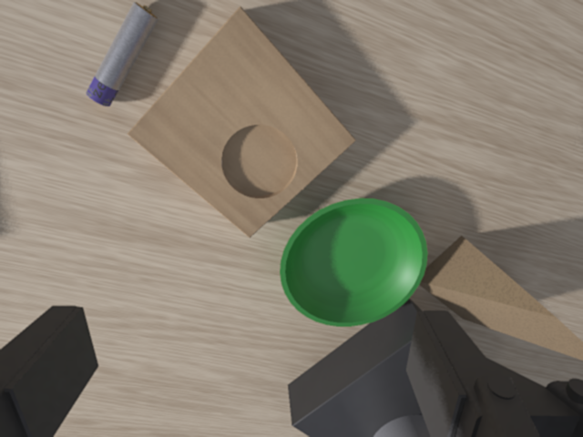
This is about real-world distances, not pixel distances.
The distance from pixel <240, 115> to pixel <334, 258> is 9.7 cm.
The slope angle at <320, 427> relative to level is 0 degrees.
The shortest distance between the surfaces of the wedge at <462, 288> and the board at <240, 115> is 9.5 cm.
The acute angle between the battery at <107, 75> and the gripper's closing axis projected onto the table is 53 degrees.
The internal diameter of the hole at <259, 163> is 3.6 cm.
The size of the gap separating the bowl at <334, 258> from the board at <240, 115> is 1.2 cm.
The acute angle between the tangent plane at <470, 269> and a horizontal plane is 90 degrees.
